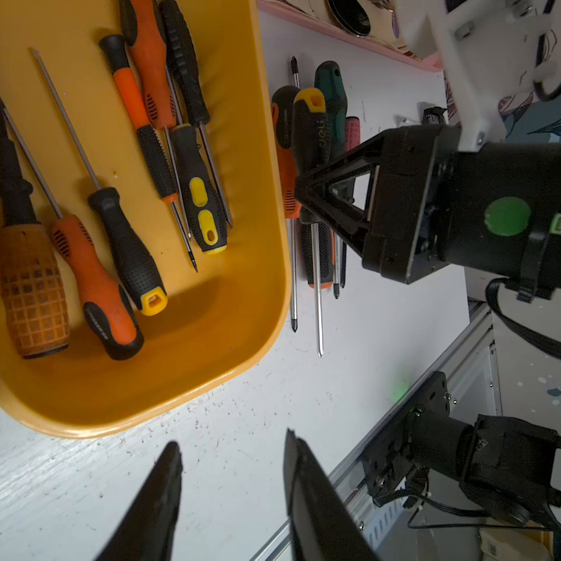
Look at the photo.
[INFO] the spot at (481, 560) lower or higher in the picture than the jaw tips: lower
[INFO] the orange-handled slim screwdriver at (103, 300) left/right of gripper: left
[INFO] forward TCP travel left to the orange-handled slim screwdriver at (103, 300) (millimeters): 90
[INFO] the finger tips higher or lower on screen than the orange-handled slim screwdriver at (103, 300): lower
